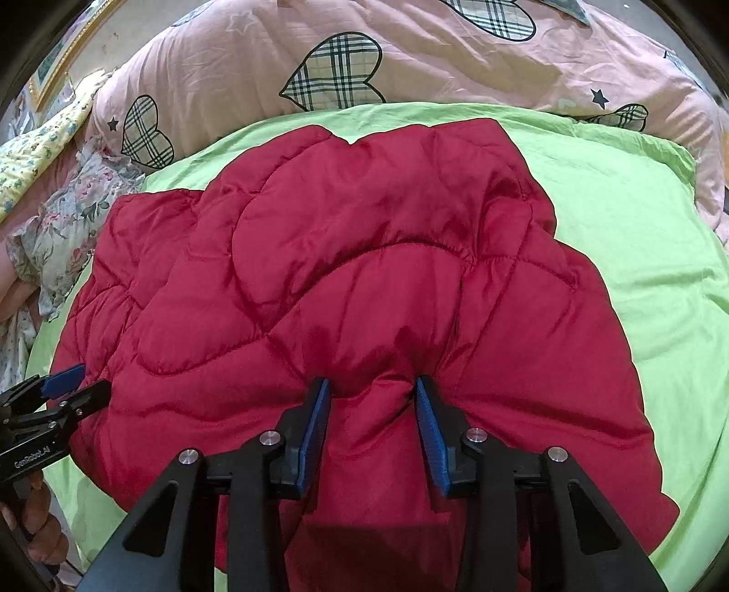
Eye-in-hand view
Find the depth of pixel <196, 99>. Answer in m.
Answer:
0.331
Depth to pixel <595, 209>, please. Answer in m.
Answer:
0.214
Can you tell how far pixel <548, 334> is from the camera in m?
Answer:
0.102
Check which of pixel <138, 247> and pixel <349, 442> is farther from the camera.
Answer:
pixel <138, 247>
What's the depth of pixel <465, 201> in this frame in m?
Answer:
0.132
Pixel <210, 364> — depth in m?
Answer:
0.108
